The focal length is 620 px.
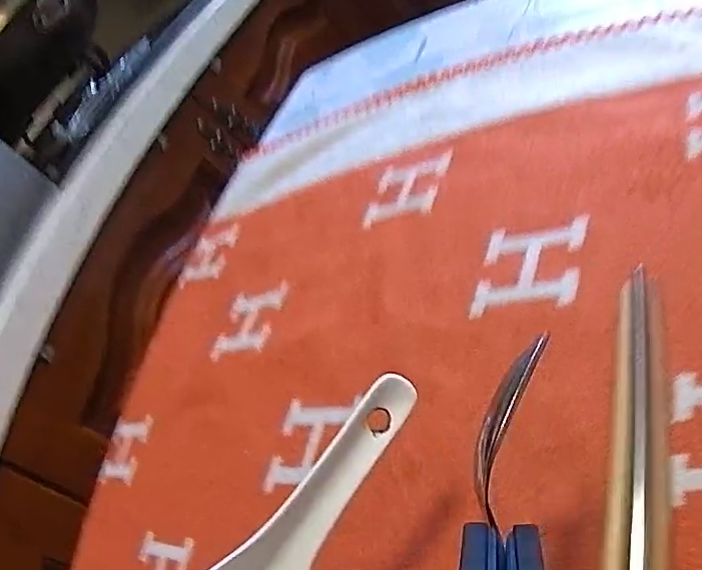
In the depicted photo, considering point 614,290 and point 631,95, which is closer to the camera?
point 614,290

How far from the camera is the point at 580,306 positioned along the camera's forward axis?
0.715 ft

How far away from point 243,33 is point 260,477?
0.60 metres

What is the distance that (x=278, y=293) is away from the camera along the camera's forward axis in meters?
0.36

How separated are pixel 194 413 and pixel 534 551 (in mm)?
272

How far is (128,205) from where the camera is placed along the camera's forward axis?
0.55 meters

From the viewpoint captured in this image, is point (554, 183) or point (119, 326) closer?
point (554, 183)

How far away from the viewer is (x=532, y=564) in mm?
96

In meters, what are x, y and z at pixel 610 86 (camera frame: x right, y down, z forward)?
(0.128, -0.108, 0.289)

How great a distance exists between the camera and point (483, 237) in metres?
0.28

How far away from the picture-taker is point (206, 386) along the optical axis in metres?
0.35

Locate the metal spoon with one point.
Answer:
[505, 405]

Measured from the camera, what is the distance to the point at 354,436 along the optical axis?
0.17 metres

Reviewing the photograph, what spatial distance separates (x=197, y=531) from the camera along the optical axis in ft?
0.92

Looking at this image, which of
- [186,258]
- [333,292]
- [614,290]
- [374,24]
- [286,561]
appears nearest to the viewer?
[286,561]

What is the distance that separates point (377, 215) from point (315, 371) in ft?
0.32

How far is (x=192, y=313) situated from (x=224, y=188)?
0.900 feet

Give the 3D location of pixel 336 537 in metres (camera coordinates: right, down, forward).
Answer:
(-0.008, 0.097, 0.226)
